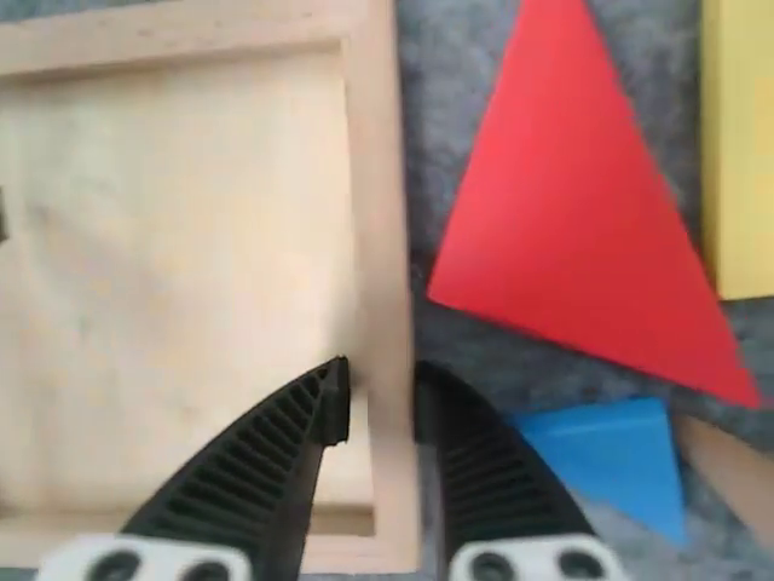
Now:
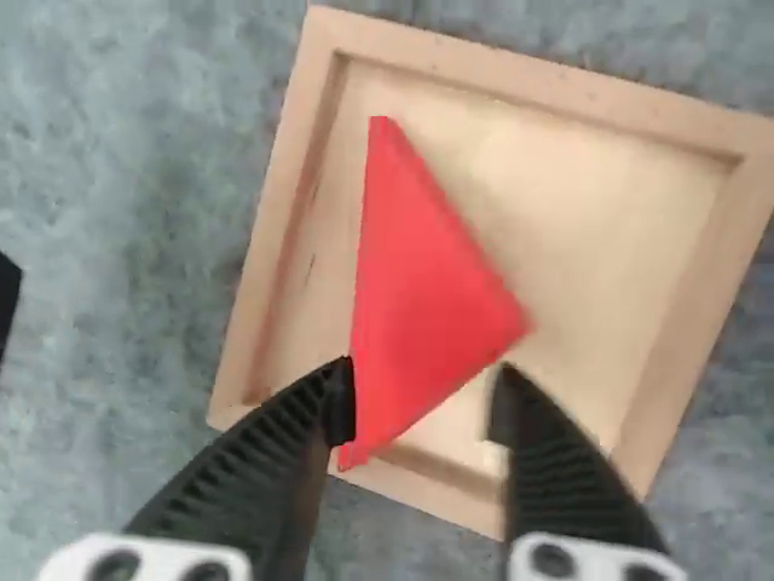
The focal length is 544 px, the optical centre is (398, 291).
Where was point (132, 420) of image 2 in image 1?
out of view
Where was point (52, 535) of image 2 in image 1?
out of view
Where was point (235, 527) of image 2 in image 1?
on the gripper
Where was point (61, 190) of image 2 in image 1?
out of view
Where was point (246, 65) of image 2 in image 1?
out of view
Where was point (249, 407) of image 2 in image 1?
out of view
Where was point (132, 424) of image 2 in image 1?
out of view
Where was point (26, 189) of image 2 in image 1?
out of view
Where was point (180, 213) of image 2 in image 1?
out of view
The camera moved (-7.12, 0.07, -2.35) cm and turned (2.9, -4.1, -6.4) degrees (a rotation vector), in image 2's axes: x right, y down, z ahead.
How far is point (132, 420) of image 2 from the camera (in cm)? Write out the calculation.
In image 1: out of view, so can't triangulate
Estimated depth: about 17.2 cm
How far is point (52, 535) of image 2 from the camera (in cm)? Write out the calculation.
In image 1: out of view, so can't triangulate
Estimated depth: about 18.4 cm
